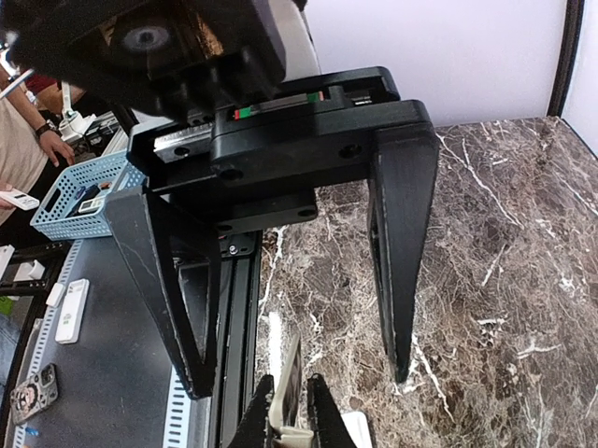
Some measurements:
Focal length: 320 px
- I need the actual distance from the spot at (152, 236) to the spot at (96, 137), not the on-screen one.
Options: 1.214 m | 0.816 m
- 1.214 m
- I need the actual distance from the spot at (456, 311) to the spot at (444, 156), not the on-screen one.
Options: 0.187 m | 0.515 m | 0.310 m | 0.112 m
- 0.310 m
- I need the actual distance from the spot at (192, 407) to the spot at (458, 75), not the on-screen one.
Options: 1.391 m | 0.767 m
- 0.767 m
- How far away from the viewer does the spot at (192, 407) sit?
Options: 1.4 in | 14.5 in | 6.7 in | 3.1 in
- 14.5 in
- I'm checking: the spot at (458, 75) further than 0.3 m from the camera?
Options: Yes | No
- Yes
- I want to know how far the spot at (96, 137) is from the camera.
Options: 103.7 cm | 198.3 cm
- 103.7 cm
